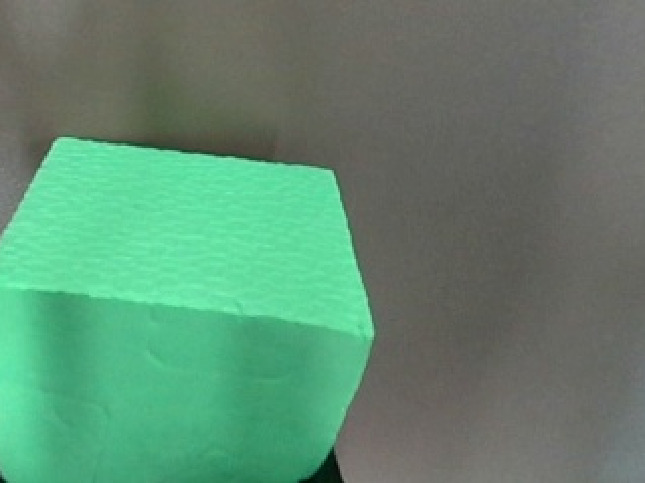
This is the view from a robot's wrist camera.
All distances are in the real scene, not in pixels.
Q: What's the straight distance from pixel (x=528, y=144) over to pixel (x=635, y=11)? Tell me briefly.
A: 36 mm or so.
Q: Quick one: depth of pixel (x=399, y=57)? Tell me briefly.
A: 166 mm from the camera.
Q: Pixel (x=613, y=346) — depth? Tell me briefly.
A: 229 mm.
